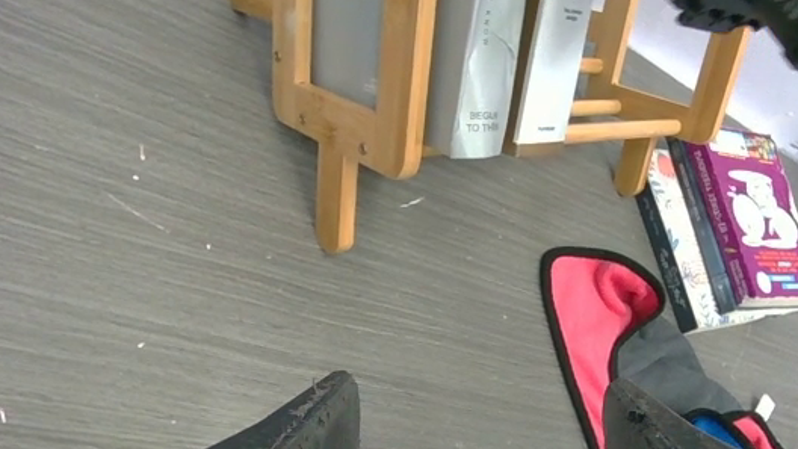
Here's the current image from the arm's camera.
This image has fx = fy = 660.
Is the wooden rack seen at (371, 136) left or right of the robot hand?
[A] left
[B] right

A

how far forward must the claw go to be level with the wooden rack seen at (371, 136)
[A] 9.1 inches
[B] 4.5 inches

A

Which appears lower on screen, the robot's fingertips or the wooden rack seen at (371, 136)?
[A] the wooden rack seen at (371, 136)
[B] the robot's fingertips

B

